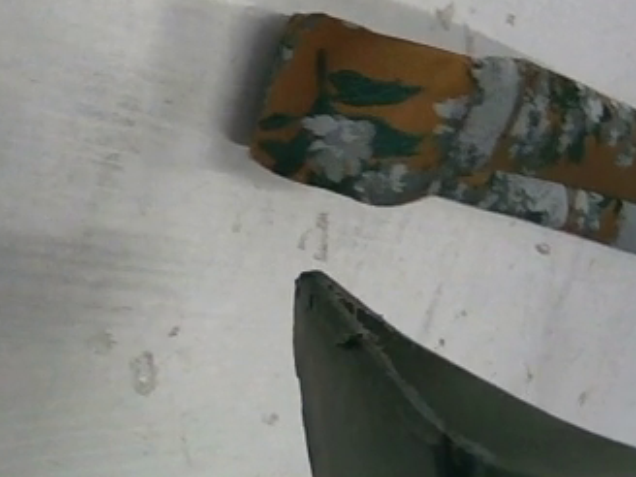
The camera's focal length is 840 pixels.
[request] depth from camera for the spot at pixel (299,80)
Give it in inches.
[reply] Somewhere near 7.3 in.
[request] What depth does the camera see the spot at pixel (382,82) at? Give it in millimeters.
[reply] Roughly 187 mm from the viewpoint.
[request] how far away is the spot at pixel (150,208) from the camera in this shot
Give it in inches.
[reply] It's roughly 7.2 in from the lens.
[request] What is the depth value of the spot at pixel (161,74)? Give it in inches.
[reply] The spot at pixel (161,74) sits about 6.9 in away.
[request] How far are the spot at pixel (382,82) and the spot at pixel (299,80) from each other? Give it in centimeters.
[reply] Roughly 1.8 cm.
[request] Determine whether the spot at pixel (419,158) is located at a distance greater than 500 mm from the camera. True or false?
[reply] False.
